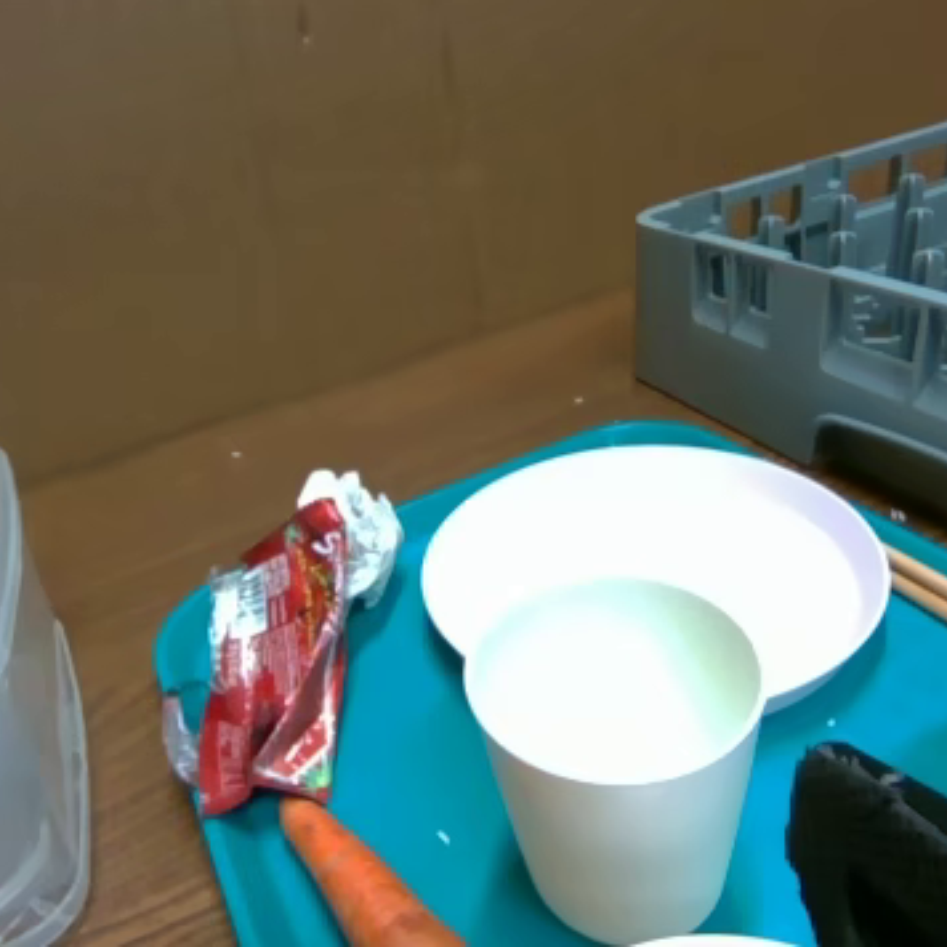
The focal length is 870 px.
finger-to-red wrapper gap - 27.7 centimeters.
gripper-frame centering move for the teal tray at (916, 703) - Right: 18.9 centimeters / down: 13.5 centimeters.
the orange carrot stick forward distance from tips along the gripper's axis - 10.3 centimeters.
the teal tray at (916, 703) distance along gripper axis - 16.5 centimeters.
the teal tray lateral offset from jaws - Right: 18.9 centimeters.
